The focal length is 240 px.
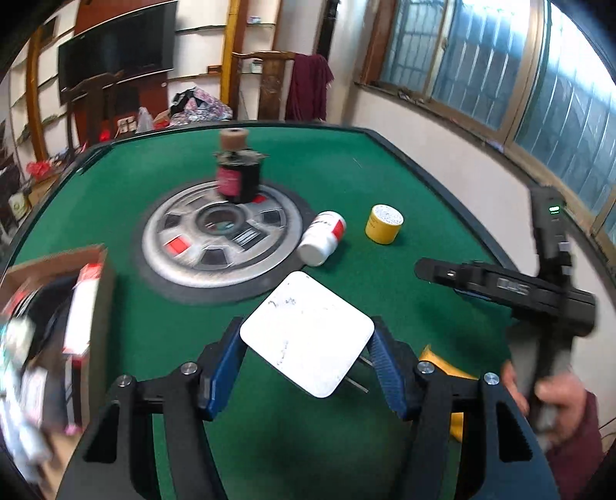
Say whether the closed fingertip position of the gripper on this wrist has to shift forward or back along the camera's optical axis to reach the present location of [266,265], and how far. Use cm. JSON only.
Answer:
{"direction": "forward", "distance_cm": 9.8}

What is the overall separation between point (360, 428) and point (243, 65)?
2270mm

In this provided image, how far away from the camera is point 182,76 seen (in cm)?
137.0

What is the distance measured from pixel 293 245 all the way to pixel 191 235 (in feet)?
0.376

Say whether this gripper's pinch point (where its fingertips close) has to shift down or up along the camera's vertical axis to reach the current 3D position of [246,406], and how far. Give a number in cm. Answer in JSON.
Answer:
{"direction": "down", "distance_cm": 6.8}

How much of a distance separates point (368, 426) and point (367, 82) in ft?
7.052

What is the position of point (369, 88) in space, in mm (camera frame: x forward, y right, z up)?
(1501, 501, 1378)

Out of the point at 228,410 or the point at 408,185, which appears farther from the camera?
the point at 408,185

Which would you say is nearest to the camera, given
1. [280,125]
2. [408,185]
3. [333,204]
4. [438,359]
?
[438,359]

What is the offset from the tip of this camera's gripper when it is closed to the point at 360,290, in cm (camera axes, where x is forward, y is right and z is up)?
(9.5, 5.2, 0.4)

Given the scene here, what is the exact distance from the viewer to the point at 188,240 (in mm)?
233

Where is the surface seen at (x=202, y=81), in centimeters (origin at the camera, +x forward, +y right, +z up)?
(148.0, -91.2, 155.3)

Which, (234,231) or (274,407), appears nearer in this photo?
(274,407)

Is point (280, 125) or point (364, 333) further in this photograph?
point (280, 125)

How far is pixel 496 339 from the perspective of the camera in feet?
0.656

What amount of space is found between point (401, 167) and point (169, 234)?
1.569 ft

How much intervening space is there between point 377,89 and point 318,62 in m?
0.815

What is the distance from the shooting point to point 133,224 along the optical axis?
0.238m

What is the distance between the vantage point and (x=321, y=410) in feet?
0.472

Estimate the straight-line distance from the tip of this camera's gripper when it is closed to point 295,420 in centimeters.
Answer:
7.8

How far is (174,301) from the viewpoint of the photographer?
0.184 meters

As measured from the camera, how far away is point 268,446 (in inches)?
4.75

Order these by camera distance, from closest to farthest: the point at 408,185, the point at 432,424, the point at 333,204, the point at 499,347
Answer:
the point at 432,424, the point at 499,347, the point at 333,204, the point at 408,185

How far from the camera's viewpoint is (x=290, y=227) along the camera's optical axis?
27.1 cm

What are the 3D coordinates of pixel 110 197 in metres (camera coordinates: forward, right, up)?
(0.271, -0.314, 0.099)

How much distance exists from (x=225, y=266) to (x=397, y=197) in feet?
0.991

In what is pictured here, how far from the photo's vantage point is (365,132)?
0.624 metres
